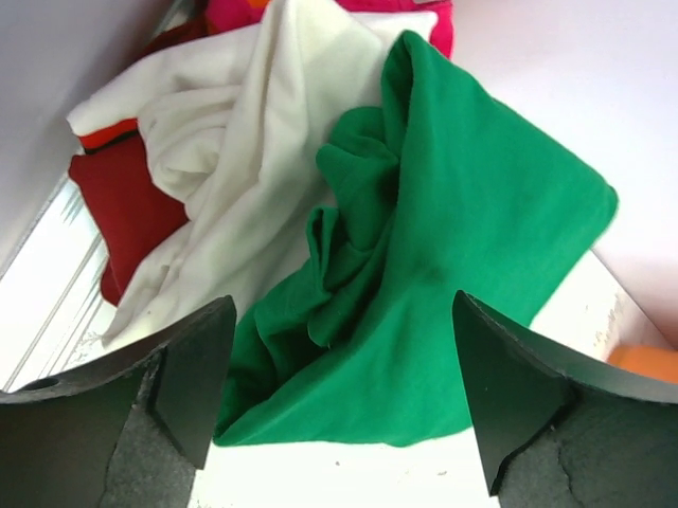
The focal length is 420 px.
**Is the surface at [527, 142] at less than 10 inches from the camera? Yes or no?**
yes

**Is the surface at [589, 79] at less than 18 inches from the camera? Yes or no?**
yes

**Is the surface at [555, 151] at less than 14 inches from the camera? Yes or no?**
yes

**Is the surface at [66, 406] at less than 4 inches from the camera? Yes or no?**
yes

